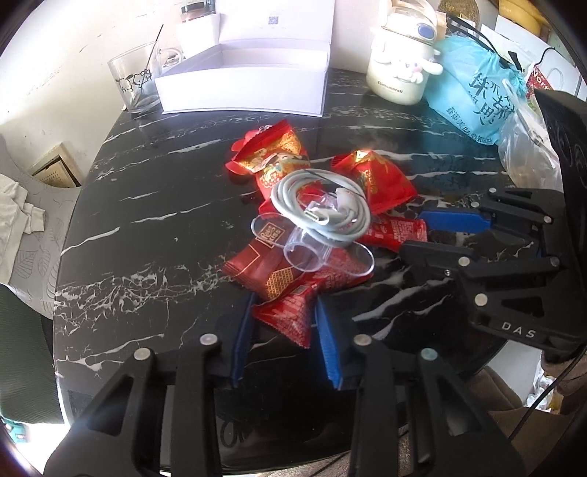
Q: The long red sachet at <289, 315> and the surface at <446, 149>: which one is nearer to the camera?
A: the long red sachet at <289, 315>
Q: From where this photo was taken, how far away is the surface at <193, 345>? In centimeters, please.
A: roughly 6.9 cm
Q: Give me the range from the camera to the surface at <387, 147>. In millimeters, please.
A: roughly 210 mm
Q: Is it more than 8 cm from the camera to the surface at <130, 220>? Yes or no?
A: yes
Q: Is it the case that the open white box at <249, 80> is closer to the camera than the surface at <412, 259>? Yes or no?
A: no
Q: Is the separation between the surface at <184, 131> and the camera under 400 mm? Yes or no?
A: yes
